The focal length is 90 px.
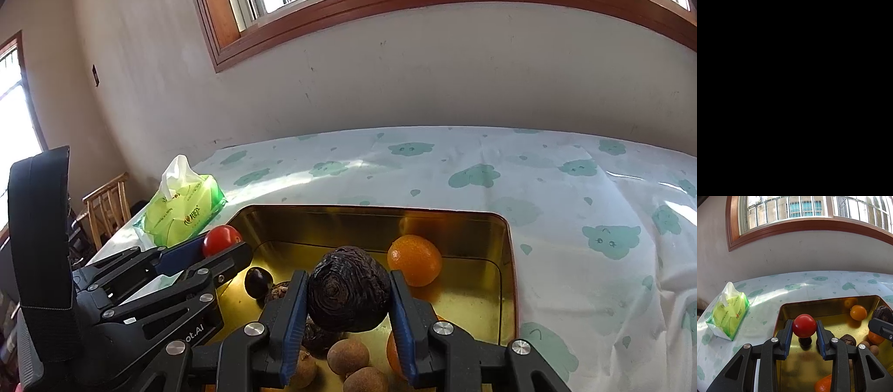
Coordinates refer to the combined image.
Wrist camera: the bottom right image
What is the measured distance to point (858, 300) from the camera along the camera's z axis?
0.565 feet

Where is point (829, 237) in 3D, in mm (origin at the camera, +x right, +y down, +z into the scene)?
(186, -325, 432)

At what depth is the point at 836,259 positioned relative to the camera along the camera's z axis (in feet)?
1.613

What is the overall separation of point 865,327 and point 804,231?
52.7 centimetres

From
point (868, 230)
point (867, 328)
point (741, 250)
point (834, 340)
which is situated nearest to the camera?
point (834, 340)

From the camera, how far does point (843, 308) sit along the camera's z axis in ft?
0.608

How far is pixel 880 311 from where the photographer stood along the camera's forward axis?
8.1cm

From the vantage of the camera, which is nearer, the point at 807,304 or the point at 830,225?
the point at 807,304

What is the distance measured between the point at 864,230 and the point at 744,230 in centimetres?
88.2

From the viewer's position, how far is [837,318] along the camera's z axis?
0.189 meters

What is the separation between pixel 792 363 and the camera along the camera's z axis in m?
0.123

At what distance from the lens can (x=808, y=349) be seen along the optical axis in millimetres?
142

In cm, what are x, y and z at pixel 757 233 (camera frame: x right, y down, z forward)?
(-24.4, -38.3, 46.2)

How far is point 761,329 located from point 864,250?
66.2cm

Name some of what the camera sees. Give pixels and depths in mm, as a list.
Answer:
- tin (787,308): 185 mm
- tomato (804,325): 102 mm

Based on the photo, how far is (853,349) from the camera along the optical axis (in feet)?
0.195

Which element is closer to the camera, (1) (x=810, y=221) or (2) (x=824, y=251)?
(1) (x=810, y=221)

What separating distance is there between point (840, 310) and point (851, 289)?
13.8cm
